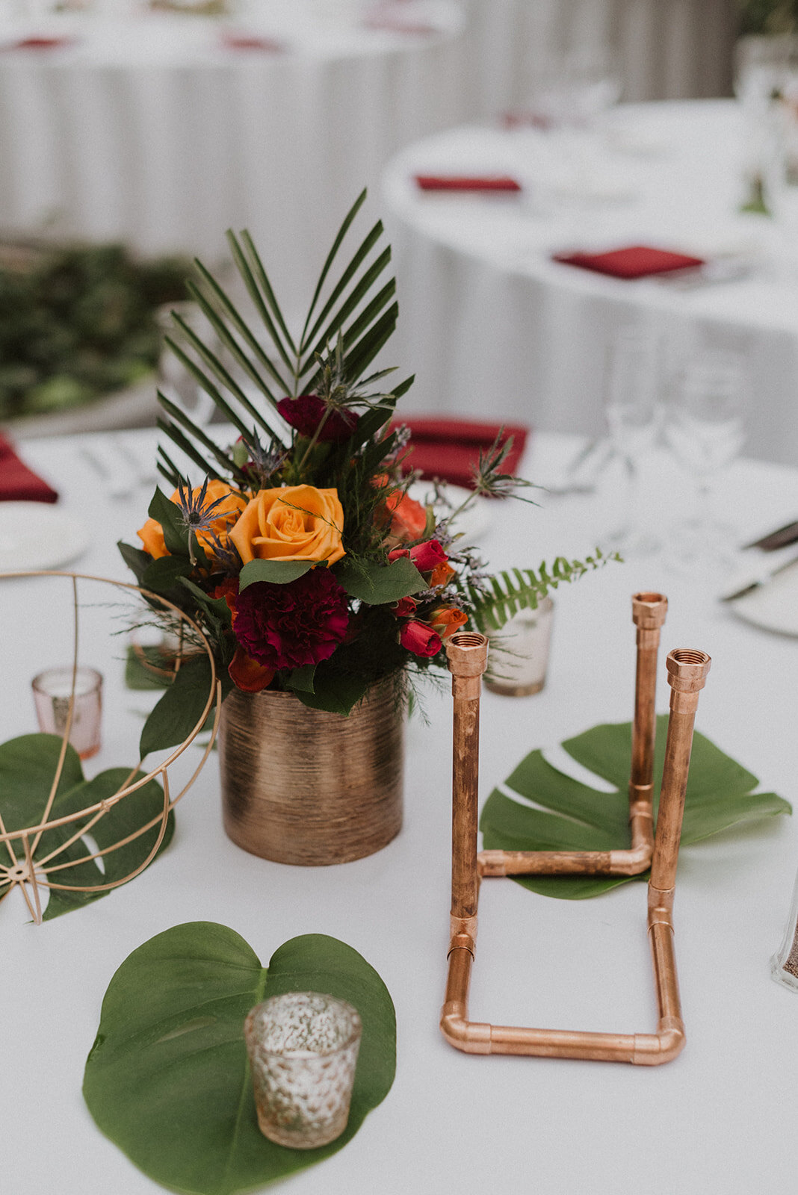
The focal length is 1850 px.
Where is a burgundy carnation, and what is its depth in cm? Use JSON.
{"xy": [291, 621], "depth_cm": 107.7}
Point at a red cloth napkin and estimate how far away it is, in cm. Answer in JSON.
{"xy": [631, 262], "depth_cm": 237.5}
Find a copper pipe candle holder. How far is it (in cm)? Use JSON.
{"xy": [660, 882], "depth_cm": 113.5}
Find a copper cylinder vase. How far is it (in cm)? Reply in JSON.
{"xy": [312, 776], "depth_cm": 116.7}
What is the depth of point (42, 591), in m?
1.61
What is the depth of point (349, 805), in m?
1.19
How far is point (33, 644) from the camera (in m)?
1.50
